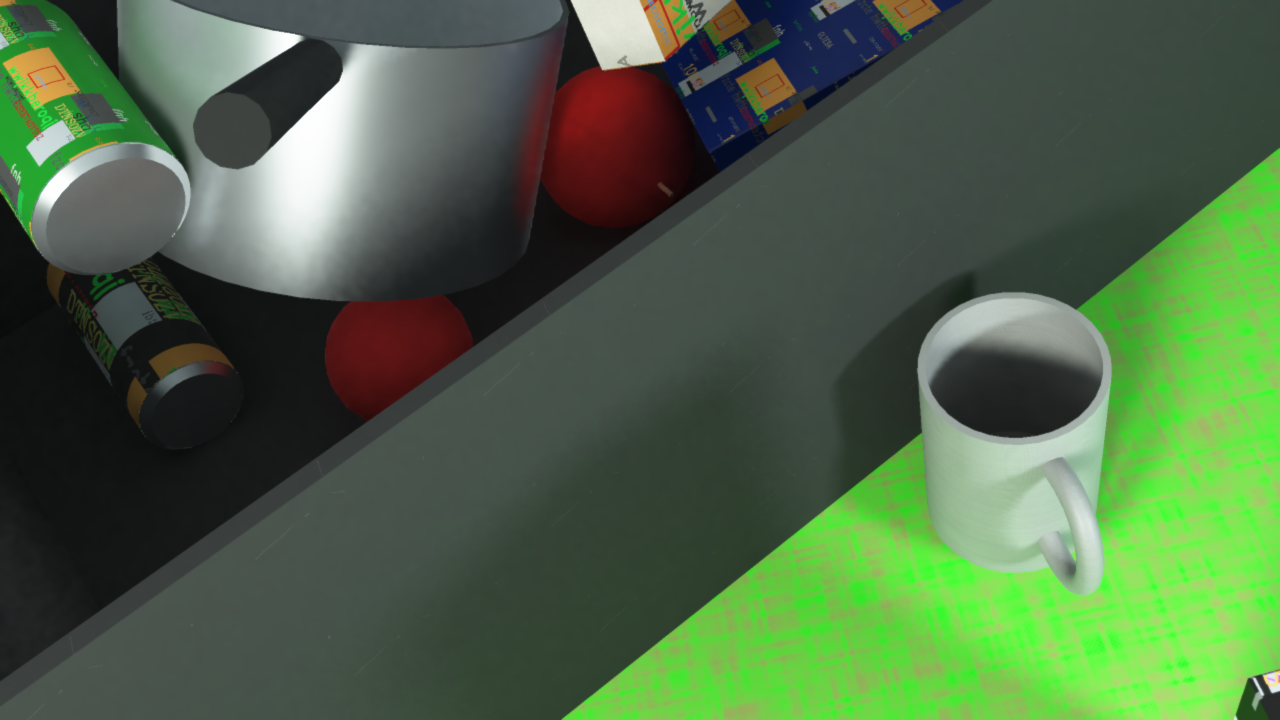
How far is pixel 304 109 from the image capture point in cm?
47.5

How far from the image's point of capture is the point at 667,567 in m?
0.580

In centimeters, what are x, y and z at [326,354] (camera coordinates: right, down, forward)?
(-14.7, -0.3, 67.3)

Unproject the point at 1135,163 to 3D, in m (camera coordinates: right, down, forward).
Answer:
(0.214, -0.085, 0.621)

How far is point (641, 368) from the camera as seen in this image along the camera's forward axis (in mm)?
488

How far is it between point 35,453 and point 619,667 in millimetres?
342

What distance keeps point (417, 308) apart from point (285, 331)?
128 mm

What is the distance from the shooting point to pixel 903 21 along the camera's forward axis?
61.0cm

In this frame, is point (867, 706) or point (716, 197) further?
point (867, 706)

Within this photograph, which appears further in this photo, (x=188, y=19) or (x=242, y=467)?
(x=242, y=467)

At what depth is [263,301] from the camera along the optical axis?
0.774 meters

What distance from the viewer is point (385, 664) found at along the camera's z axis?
19.64 inches

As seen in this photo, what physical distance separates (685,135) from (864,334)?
19.0cm

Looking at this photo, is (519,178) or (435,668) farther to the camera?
(519,178)

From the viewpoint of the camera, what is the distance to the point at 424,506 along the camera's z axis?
1.509ft

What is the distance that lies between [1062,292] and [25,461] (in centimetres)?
52.1

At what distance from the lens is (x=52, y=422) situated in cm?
75.2
